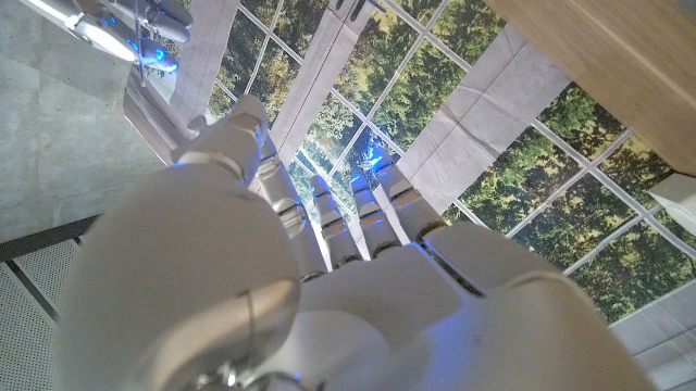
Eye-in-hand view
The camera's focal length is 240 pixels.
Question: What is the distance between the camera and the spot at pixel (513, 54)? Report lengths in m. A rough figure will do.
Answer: 0.45 m.

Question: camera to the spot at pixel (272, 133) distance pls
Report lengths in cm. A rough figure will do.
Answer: 69 cm.

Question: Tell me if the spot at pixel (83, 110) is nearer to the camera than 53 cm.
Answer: No.

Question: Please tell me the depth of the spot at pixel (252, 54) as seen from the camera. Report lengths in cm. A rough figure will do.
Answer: 65 cm.

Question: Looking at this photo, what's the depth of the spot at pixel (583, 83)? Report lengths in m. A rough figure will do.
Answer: 0.41 m.

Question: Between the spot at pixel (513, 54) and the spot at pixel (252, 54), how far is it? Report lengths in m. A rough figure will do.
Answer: 0.60 m.

